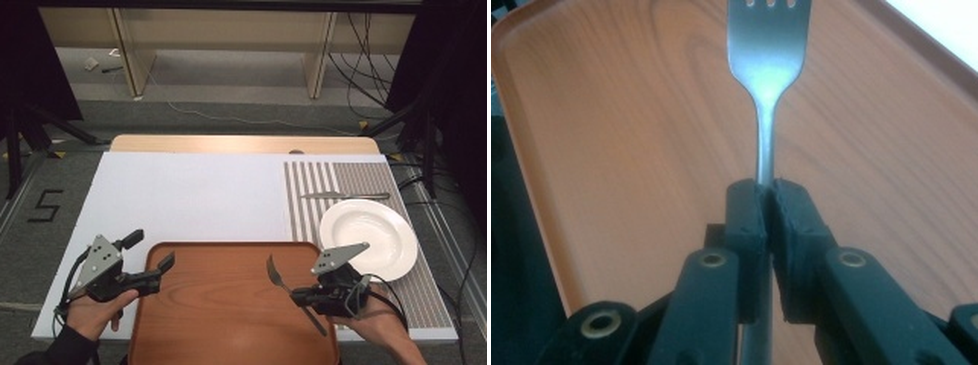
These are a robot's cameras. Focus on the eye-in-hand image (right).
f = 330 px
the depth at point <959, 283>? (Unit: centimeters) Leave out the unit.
16.0
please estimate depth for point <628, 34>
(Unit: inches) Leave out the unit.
10.3
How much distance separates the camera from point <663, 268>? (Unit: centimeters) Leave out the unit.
18.8
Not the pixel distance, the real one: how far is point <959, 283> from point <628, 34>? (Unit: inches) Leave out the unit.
10.8
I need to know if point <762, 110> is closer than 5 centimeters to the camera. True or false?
False
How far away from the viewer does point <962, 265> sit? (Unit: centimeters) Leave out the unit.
16.2
